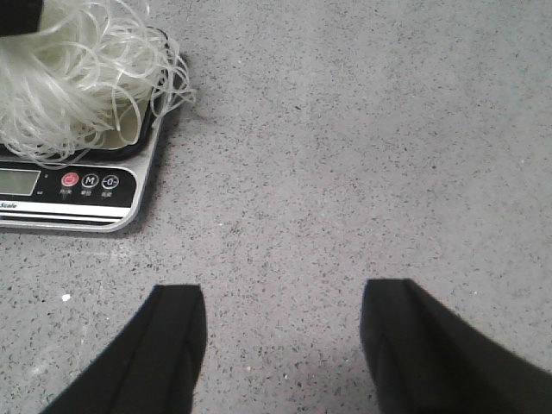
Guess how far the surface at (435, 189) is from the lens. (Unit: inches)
In camera coordinates, the surface at (435, 189) has a depth of 13.4 inches.
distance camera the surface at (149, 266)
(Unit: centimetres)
The distance from the camera to the surface at (149, 266) is 29.8 centimetres.
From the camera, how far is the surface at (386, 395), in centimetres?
The camera is separated from the surface at (386, 395) by 8.8 centimetres.
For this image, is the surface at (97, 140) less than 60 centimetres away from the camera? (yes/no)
Yes
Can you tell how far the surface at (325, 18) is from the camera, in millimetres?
The camera sees the surface at (325, 18) at a depth of 460 millimetres.
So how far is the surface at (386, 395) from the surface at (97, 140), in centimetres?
The surface at (386, 395) and the surface at (97, 140) are 28.3 centimetres apart.
